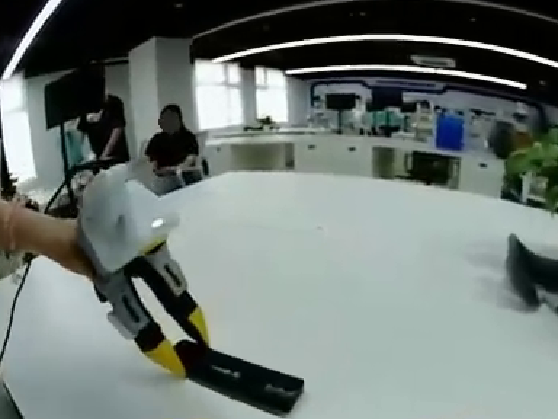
| depth to the surface at 541,223 | 0.65 m. |
| the surface at 127,261 camera range | 0.22 m. |
| the surface at 555,191 / the surface at 310,104 distance | 5.18 m. |
| depth reading for the surface at 191,115 | 3.53 m. |
| dist the surface at 83,166 to the surface at 127,261 | 1.96 m. |
| the surface at 488,149 or the surface at 83,166 nearer camera | The surface at 83,166. |
| camera-nearest of the surface at 555,191 and the surface at 310,104 | The surface at 555,191. |
